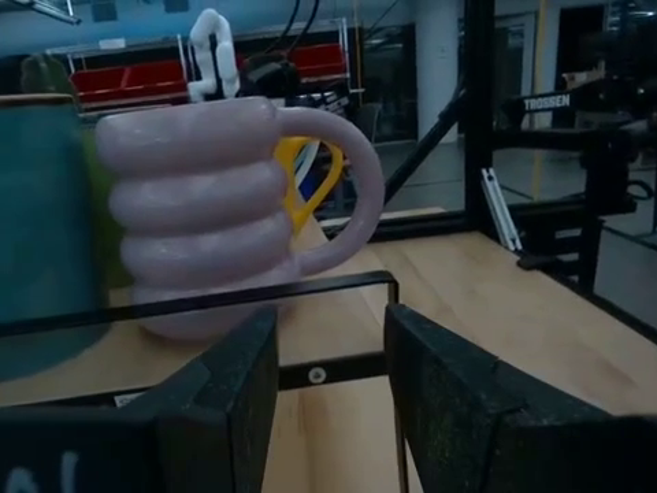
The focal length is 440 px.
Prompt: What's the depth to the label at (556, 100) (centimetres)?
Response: 71.8

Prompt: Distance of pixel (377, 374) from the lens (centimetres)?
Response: 19.2

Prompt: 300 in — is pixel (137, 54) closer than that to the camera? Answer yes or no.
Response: yes

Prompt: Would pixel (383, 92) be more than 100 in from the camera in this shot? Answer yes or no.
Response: yes

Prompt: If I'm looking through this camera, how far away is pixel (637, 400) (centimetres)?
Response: 36.7

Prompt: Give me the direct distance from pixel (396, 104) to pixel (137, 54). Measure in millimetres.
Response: 2780

